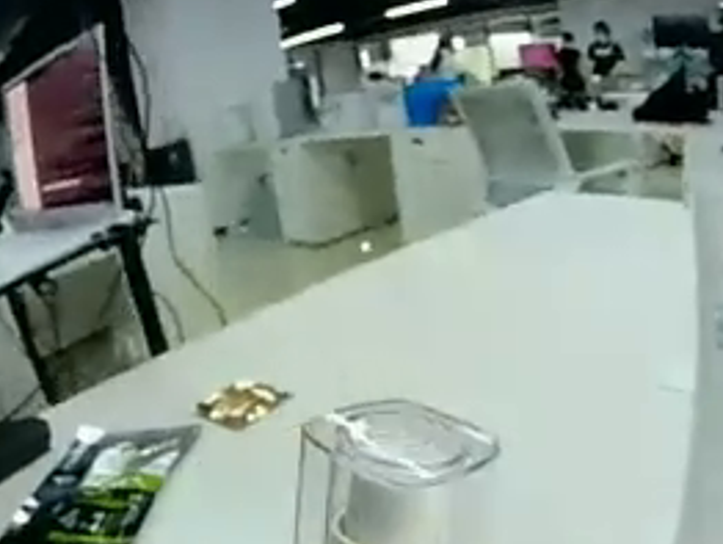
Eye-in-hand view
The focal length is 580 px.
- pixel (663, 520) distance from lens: 253mm
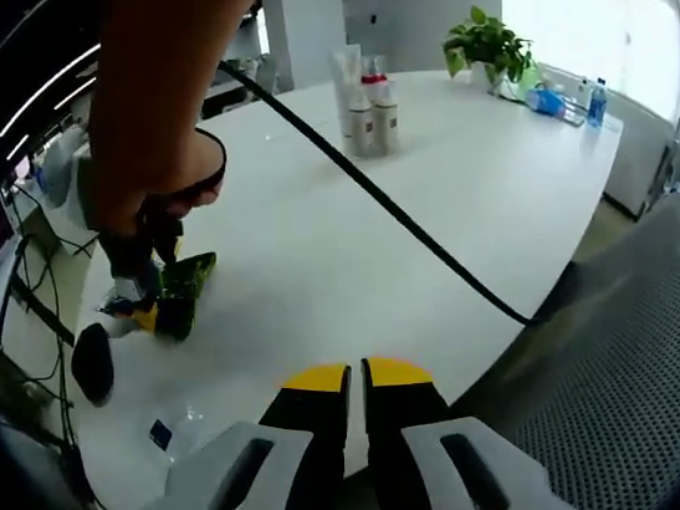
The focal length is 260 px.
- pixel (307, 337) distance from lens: 204mm
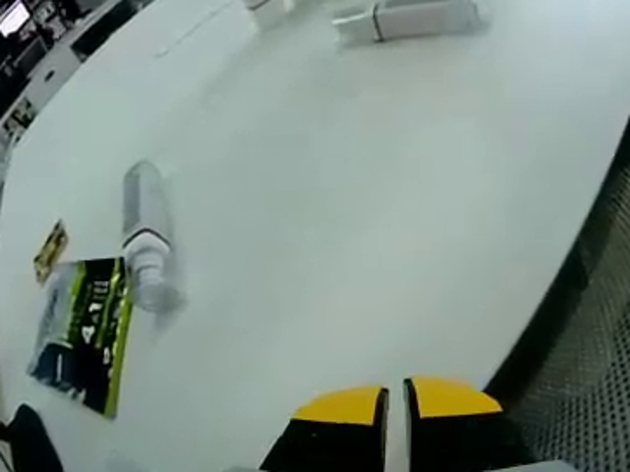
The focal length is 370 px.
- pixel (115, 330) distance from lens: 227mm
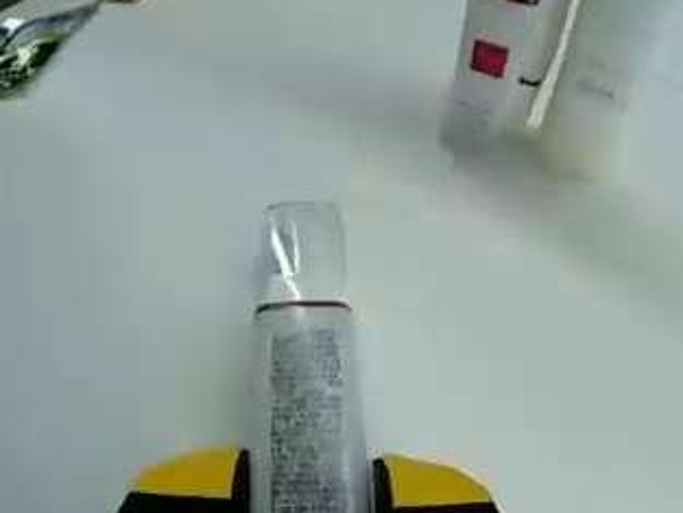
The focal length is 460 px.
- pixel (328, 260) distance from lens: 131mm
